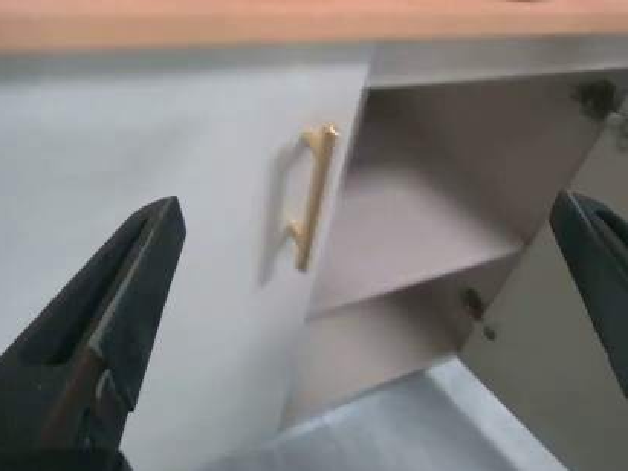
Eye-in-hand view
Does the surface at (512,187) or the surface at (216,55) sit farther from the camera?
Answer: The surface at (512,187) is the farther one.
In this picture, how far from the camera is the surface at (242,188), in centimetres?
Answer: Maybe 36.1 centimeters.
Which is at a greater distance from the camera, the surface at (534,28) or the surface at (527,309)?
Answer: It would be the surface at (527,309).
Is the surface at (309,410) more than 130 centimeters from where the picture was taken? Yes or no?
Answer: No.
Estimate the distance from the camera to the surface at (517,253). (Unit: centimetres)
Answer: I'd say 72.4 centimeters.
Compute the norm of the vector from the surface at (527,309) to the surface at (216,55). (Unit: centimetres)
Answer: 63.2 centimeters or so.
